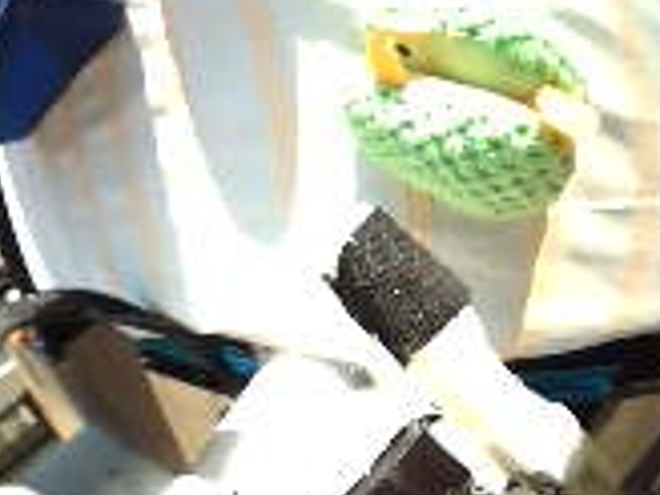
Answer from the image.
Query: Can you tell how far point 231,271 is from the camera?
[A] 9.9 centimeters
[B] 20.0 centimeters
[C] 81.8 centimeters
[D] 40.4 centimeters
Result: [B] 20.0 centimeters
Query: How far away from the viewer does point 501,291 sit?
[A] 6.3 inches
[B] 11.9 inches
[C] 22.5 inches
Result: [A] 6.3 inches
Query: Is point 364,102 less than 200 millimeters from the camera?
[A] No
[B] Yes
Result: [B] Yes
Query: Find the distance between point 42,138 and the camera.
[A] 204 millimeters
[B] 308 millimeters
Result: [A] 204 millimeters
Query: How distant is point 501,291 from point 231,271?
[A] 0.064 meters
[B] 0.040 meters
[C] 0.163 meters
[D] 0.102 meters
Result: [C] 0.163 meters
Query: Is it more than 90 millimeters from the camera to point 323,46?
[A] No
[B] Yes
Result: [B] Yes
